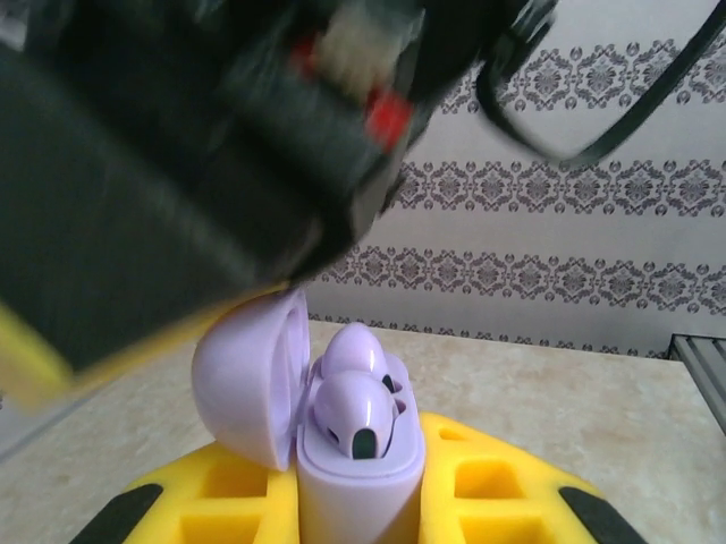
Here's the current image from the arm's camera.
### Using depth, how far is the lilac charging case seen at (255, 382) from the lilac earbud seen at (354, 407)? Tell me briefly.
Roughly 0.6 inches.

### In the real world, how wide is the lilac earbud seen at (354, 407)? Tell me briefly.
Around 0.5 inches, I'd say.

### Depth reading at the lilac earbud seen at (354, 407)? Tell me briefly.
2.6 inches.

